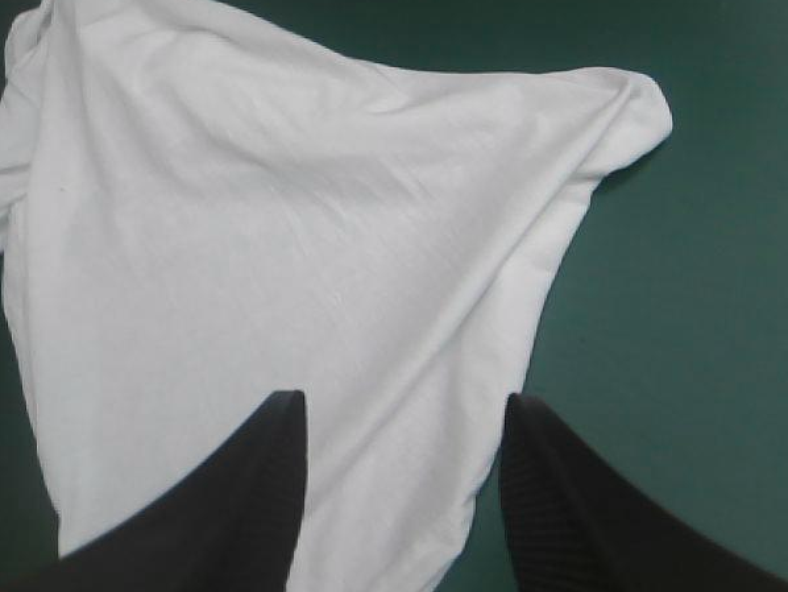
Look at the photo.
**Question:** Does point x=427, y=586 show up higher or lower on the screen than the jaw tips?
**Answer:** lower

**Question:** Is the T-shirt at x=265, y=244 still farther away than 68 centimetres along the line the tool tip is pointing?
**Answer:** no

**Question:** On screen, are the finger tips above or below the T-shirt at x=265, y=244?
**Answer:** below

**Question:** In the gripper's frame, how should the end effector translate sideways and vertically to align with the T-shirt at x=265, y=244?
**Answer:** 8.6 centimetres left; 6.0 centimetres down

